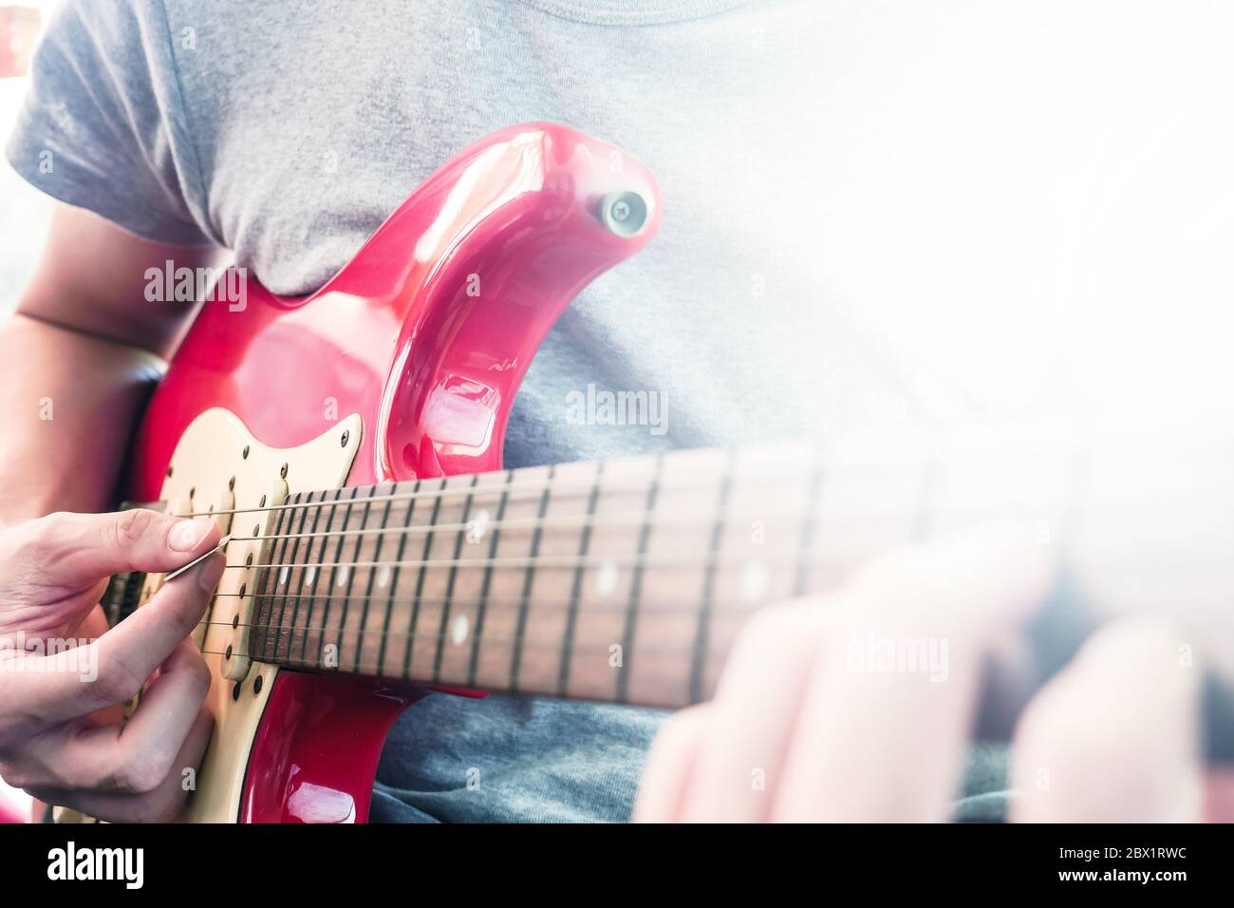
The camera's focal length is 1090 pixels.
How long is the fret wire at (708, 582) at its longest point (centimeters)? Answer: 5.7
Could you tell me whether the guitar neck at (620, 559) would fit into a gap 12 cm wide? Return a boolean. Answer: true
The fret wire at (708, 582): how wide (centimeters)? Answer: 0.2
